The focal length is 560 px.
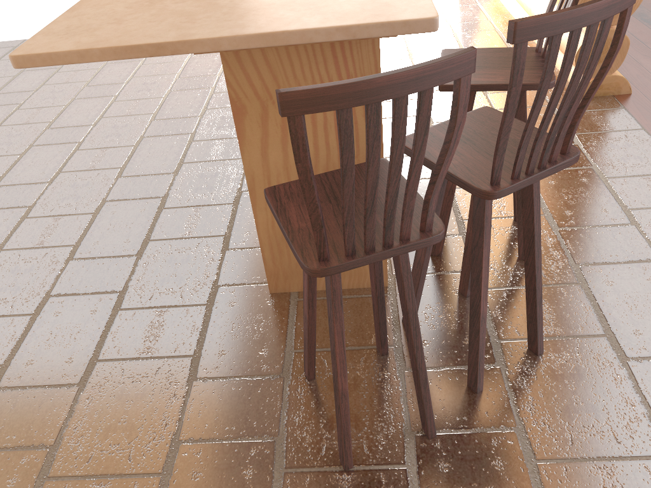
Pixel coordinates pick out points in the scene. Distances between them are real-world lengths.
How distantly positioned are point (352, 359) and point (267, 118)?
976 millimetres

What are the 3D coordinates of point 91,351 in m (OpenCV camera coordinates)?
(-0.99, 0.45, 2.38)

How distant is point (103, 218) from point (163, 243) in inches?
19.7

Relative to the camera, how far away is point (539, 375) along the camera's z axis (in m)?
2.07

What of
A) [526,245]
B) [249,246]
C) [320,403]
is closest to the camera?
[526,245]

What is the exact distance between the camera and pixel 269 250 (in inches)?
95.0

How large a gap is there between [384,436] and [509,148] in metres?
1.04

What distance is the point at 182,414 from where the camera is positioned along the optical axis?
208cm

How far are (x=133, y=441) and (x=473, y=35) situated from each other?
14.5ft

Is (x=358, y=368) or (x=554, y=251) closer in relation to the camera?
(x=358, y=368)

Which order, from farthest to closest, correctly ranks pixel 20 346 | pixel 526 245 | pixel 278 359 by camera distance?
pixel 20 346, pixel 278 359, pixel 526 245

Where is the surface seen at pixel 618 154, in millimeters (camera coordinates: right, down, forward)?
(1679, -515, 3227)

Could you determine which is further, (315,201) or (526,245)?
(526,245)

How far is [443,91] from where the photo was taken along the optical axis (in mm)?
2136

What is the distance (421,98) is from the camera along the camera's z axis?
1100 mm

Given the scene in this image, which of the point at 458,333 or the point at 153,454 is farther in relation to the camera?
the point at 458,333

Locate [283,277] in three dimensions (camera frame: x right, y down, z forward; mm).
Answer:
(-188, 148, 2507)

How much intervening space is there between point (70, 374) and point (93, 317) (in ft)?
1.07

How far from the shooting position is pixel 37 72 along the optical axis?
5321 millimetres

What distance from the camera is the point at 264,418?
204 centimetres

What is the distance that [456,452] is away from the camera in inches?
73.3

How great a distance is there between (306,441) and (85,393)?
91 centimetres

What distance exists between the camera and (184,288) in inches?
104
